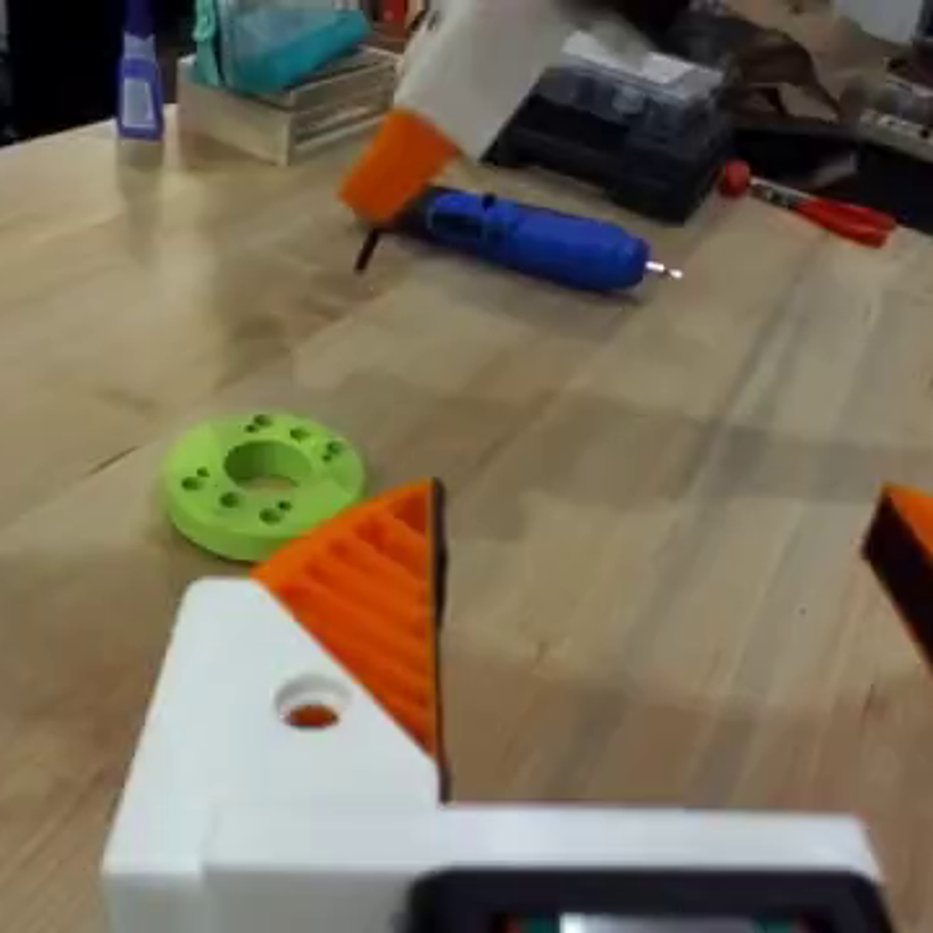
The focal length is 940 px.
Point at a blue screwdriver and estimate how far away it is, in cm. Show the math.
Location: (542, 239)
Edges: (531, 276), (546, 210)
Size in pixels = √((546 − 531)² + (276 − 210)²) = 68 px
True size ≈ 4.5 cm
Distance from the camera = focal length × true size ÷ size in pixels = 940 × 4.5 ÷ 68 = 62.2 cm
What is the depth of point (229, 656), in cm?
13.9
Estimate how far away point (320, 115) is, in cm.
78.1
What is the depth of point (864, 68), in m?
1.290
